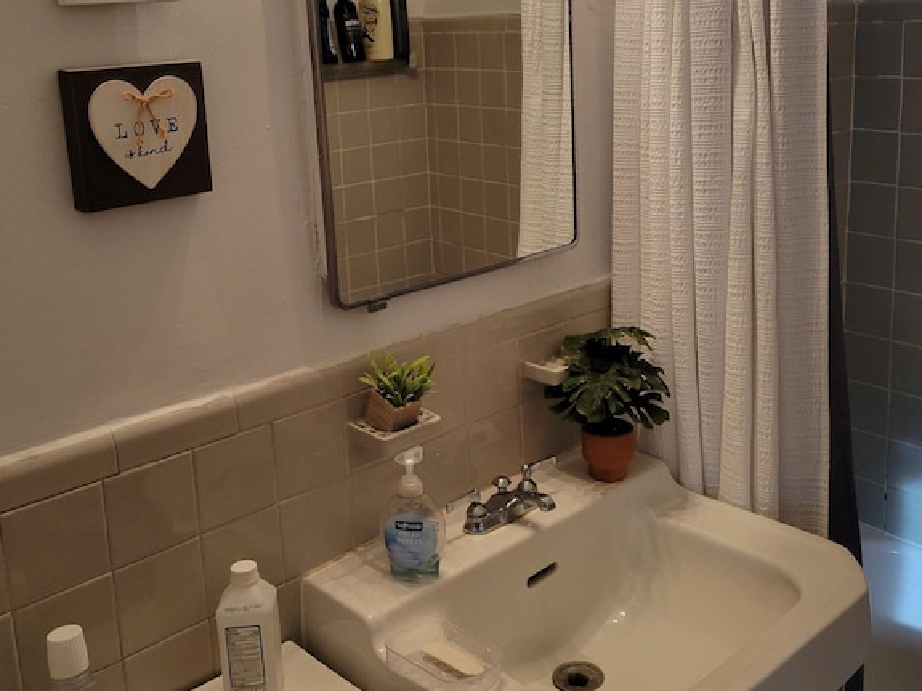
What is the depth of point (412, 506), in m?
1.294
